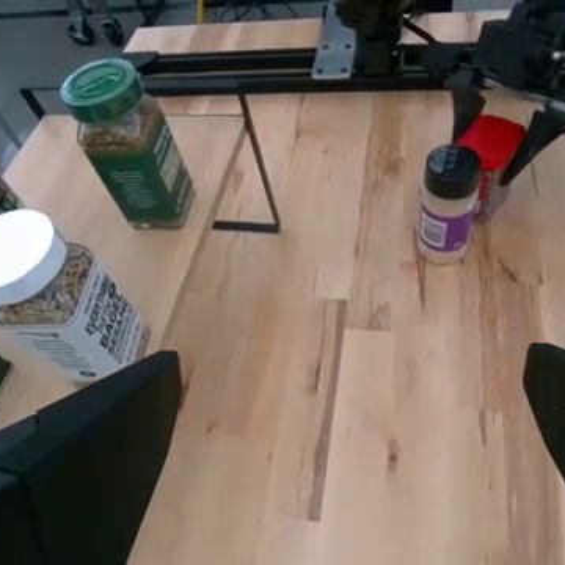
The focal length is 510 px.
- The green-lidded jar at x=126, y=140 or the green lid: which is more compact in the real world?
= green lid
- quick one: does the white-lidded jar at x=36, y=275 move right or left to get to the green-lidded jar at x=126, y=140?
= right
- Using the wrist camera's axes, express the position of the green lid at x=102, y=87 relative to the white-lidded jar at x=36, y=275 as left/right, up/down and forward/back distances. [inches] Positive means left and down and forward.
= (-0.1, -4.2, 2.6)
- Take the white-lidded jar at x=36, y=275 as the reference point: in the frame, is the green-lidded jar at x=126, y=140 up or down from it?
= up
